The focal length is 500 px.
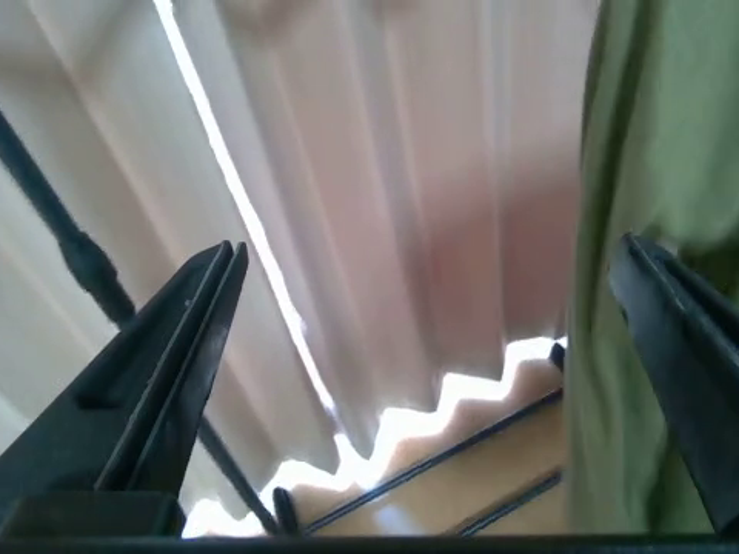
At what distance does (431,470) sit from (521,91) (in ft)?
2.540

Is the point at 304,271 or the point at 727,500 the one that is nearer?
the point at 727,500

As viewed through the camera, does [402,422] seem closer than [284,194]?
No

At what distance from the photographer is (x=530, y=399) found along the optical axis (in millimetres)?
1145

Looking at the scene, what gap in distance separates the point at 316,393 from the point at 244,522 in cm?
37.8

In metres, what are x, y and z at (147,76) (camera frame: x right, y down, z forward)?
(-0.235, -0.213, 0.537)

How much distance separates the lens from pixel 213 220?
2.189 feet

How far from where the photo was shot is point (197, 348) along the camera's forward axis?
120 millimetres

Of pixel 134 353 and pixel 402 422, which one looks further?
pixel 402 422

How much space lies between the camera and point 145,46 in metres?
0.515

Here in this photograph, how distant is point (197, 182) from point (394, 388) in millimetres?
647

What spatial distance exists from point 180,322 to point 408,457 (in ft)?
3.490

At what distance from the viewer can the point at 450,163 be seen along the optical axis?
2.548ft

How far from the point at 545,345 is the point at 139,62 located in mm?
1025

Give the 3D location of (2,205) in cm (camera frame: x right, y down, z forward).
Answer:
(-39.9, -7.8, 55.7)

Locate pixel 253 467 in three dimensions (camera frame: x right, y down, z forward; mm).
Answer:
(-239, 391, 1042)

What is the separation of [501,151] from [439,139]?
11.4 centimetres

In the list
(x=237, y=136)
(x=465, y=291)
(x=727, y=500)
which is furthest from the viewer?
(x=465, y=291)

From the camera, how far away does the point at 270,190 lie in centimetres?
63.5

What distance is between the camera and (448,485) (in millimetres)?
1043

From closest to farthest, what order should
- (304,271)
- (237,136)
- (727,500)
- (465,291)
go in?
(727,500), (237,136), (304,271), (465,291)

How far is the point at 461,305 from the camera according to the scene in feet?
3.278

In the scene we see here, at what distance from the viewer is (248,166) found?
611 millimetres
